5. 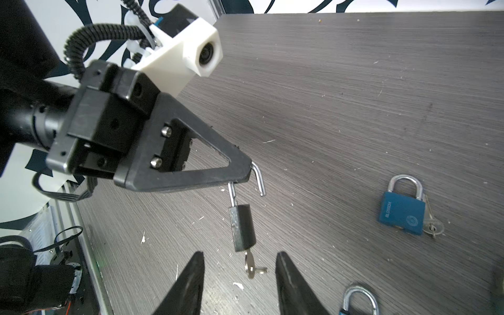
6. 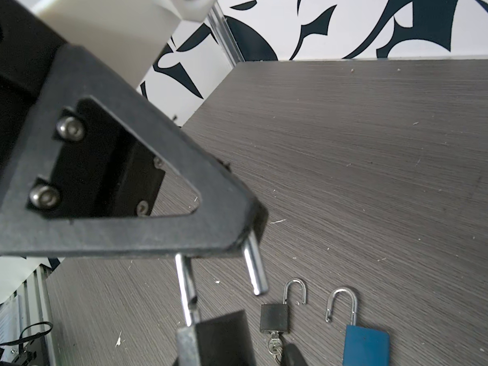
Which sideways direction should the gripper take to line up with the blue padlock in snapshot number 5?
right
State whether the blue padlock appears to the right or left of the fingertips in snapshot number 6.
right
